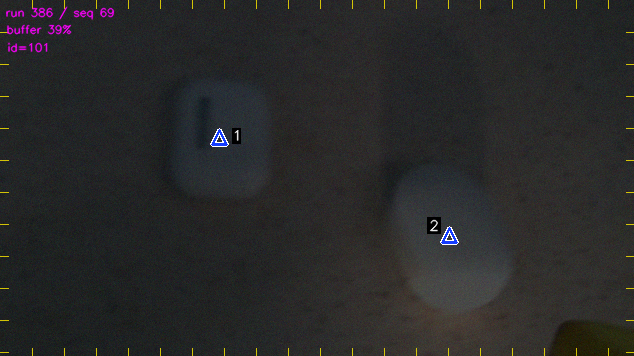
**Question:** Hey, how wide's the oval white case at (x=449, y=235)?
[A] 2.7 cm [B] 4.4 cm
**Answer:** [B]

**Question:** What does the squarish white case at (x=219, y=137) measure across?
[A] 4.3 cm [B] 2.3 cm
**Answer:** [A]

